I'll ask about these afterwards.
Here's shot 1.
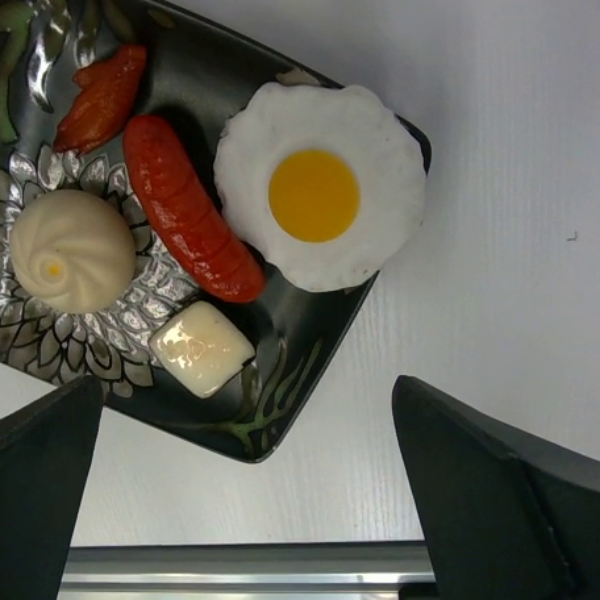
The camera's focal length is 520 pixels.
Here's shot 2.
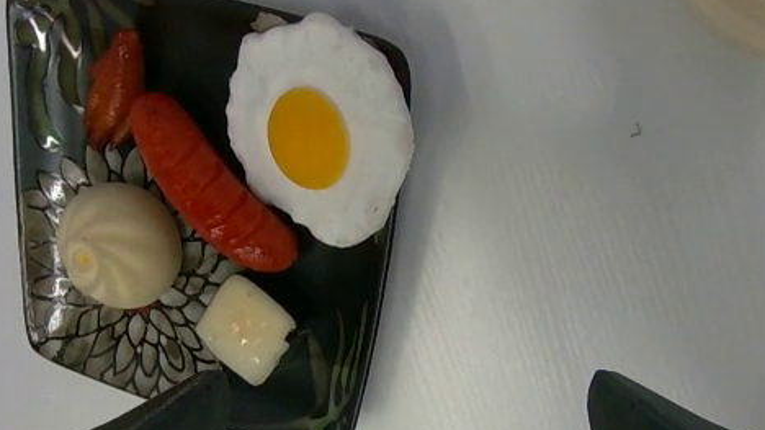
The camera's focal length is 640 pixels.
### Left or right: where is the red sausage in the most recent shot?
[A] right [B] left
B

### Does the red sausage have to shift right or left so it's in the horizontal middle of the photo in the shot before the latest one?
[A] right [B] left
A

